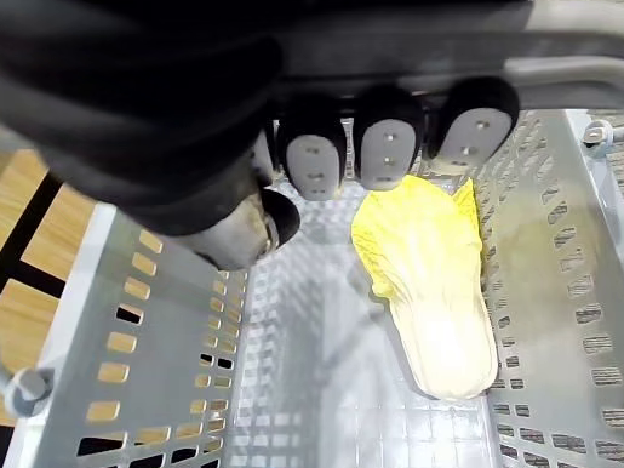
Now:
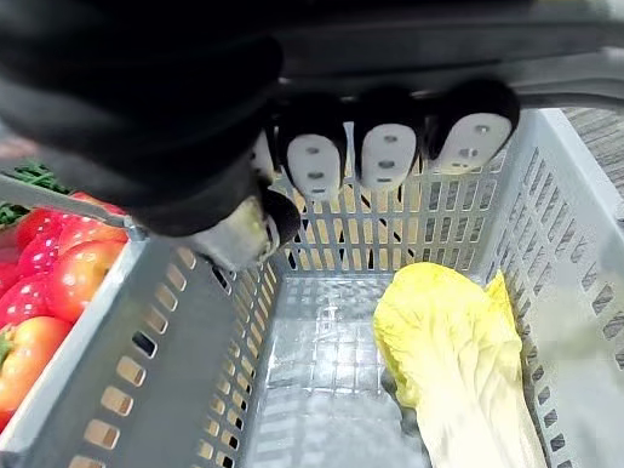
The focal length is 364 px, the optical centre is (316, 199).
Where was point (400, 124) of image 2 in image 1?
on the gripper
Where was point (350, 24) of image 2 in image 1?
on the gripper
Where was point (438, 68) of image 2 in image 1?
on the gripper
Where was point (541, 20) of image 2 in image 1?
on the gripper
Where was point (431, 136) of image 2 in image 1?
on the gripper
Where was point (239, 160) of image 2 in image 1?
on the gripper
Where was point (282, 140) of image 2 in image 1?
on the gripper
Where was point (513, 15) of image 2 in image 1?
on the gripper
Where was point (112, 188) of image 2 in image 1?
on the gripper
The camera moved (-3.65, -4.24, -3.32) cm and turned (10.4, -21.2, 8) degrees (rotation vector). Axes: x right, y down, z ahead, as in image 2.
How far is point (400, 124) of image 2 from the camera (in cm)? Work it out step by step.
Same point in image 1: it moves with the camera, so can't triangulate
Depth ≈ 7.4 cm
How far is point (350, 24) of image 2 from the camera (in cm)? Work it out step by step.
Same point in image 1: it moves with the camera, so can't triangulate
Depth ≈ 6.3 cm
